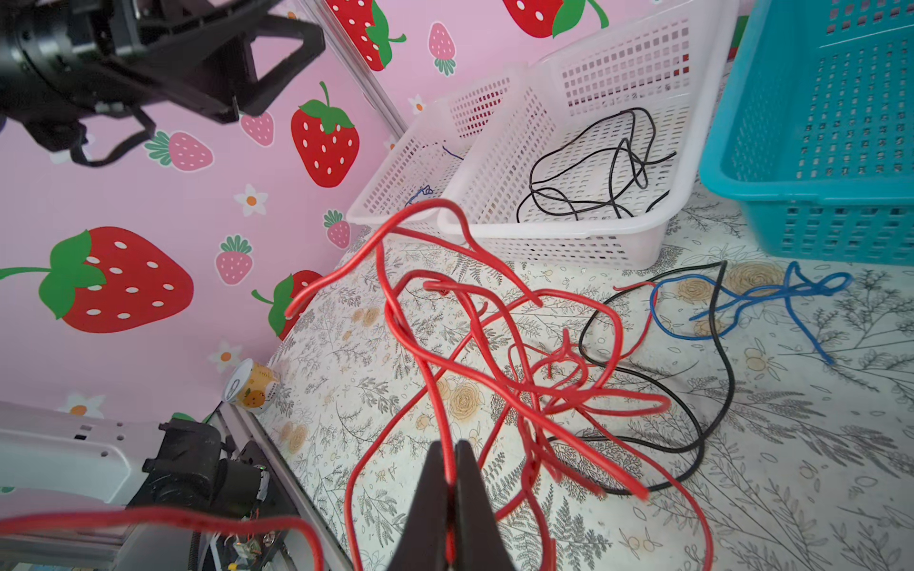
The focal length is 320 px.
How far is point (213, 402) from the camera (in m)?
0.669
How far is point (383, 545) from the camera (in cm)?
31.6
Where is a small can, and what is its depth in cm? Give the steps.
Pixel: (252, 387)
Opposite edges: (231, 376), (273, 397)
Size in the image = sqrt((273 - 231)^2 + (397 - 376)^2) = 47 px
Physical size ≈ 8.3 cm
Depth = focal length * physical size / size in the image = 320 * 8.3 / 47 = 56.5 cm
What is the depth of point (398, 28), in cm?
68.7
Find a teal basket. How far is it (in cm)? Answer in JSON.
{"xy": [810, 141], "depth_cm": 30.7}
